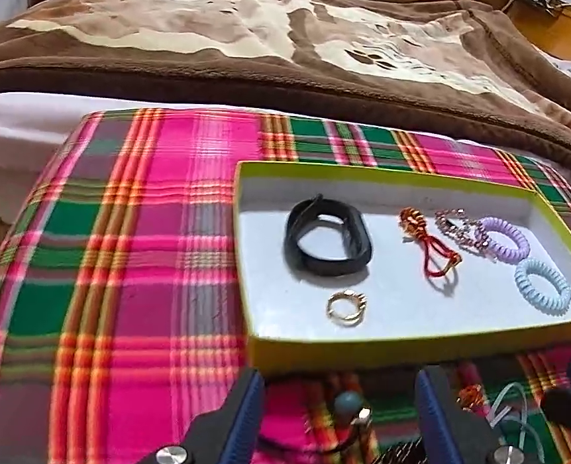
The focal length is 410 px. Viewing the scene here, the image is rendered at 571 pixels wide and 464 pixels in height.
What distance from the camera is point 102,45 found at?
2.117 ft

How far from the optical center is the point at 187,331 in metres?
0.210

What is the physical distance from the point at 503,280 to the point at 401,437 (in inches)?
6.34

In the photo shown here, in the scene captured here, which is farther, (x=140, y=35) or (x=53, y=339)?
(x=140, y=35)

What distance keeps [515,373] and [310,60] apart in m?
0.681

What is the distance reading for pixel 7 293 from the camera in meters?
0.202

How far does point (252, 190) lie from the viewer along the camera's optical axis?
294 millimetres

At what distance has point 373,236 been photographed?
29.0cm

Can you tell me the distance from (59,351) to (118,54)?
24.25 inches

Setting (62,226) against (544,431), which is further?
(62,226)

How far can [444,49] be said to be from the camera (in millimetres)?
1228

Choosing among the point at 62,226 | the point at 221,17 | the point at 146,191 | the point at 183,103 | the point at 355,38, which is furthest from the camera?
the point at 355,38

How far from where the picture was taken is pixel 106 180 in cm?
29.9

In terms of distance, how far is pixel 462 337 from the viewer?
193 mm

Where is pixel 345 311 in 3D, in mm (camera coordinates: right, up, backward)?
(35, -46, -234)

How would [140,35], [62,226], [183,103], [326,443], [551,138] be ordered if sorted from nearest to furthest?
[326,443] → [62,226] → [183,103] → [551,138] → [140,35]

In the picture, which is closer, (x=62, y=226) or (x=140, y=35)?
(x=62, y=226)

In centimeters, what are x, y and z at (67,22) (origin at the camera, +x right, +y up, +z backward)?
(-45.8, 43.6, -67.1)

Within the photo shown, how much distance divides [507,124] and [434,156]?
0.281 meters

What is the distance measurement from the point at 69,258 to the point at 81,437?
0.118m

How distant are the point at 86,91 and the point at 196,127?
24.4 centimetres

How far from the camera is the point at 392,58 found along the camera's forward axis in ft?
3.213

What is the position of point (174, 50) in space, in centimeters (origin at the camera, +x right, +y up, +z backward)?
(-21.2, 33.7, -68.5)
